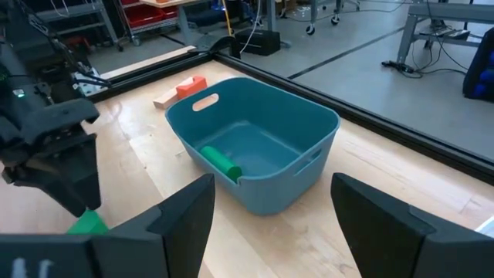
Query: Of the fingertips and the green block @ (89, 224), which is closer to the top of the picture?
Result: The fingertips
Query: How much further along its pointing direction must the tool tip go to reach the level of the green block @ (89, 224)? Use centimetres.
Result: Roughly 12.4cm
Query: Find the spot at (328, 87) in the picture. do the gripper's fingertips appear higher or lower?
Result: Lower
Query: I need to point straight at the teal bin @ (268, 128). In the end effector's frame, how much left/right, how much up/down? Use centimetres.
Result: Right by 2.1cm, then down by 6.5cm
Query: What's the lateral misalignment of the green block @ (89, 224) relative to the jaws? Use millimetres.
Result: Left by 184mm
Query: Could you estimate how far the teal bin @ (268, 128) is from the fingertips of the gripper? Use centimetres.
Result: Roughly 28.3cm
